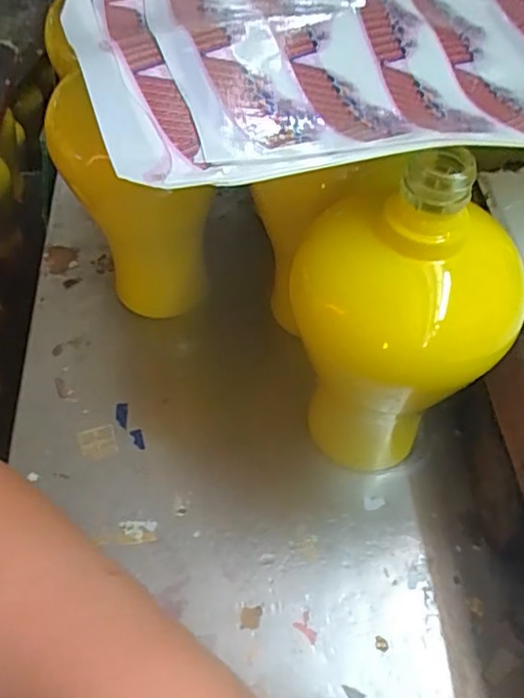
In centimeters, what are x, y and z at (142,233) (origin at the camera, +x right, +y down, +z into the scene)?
(-8.0, -7.7, 41.4)

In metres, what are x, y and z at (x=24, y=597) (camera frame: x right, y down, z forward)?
(-0.086, 0.089, 0.221)

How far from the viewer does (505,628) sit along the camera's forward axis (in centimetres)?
33.3

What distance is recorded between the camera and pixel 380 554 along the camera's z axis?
1.173ft

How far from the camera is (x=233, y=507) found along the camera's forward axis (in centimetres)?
37.3

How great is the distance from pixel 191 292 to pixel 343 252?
21.5 centimetres

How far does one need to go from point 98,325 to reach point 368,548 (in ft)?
0.803

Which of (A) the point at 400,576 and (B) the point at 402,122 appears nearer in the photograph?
(B) the point at 402,122

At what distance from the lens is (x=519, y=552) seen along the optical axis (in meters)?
0.356

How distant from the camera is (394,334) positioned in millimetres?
273

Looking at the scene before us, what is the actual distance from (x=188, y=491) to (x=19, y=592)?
161 millimetres

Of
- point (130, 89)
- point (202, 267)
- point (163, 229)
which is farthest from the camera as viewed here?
point (202, 267)

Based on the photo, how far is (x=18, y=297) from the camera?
0.890 m

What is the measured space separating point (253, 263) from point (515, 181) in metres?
0.214

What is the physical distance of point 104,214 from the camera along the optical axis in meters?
0.396

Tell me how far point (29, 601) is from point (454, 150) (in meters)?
0.230

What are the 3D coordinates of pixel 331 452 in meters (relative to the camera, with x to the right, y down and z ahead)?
(0.043, 0.064, 0.380)

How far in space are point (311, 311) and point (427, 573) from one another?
17.0cm

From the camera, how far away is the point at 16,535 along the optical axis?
0.247 meters

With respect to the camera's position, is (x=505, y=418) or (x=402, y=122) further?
(x=505, y=418)

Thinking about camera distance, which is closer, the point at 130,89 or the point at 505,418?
the point at 130,89

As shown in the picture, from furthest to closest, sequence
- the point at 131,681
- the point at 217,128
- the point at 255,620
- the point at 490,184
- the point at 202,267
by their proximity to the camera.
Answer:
the point at 202,267, the point at 490,184, the point at 255,620, the point at 217,128, the point at 131,681

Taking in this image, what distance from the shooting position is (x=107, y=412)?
410mm
